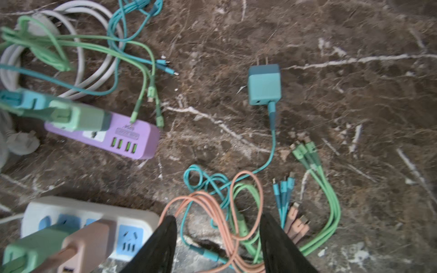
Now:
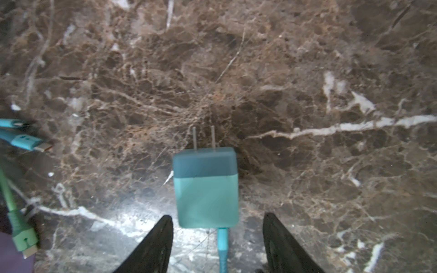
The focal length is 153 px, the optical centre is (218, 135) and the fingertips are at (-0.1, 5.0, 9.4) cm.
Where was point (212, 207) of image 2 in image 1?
[267, 87]
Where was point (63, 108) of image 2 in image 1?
[187, 57]
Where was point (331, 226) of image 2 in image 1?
[330, 115]
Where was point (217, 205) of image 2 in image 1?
[270, 87]
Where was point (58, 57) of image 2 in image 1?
[188, 34]
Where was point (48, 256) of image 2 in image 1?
[167, 136]
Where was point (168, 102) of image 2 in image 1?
[241, 53]
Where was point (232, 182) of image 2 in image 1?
[277, 76]
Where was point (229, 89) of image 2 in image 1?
[271, 46]
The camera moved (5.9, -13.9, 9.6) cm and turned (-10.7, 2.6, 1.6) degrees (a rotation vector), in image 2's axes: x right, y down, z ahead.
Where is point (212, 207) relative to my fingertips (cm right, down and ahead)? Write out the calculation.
Same point in image 1: (267, 87)
Lens distortion: small, but non-square pixels can throw off triangulation
Depth ≈ 9.6 cm
Right of the camera ≈ -0.4 cm
Down from the camera ≈ 4.2 cm
From the fingertips = (right, down, depth) - fingertips = (-0.4, 4.2, 9.6) - (-0.1, 5.0, 9.4) = (-0.3, -0.8, 0.2) cm
Between the fingers? maybe
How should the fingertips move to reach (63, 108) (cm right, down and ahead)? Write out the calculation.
Same point in image 1: (187, 57)
Lens distortion: small
Corrected for the turn = (187, 57) rotated by (10.7, -2.6, -1.6) degrees = (172, 17)
Parallax in x = 172 - 63 = 109 px
Pixels from centre = 172 - 218 = -46 px
Depth = (focal length × move right - pixels from centre × move ahead) / parallax = (153 × 5.9 - (-46) × 9.6) / 109 = (902.7 - (-441.6)) / 109 = 1344.3 / 109 = 12.3 cm
Right of the camera ≈ -12.5 cm
Down from the camera ≈ -2.0 cm
From the fingertips = (right, down, depth) - fingertips = (-12.5, -2.0, 12.3) - (-0.1, 5.0, 9.4) = (-12.4, -7.0, 2.9) cm
Between the fingers? no
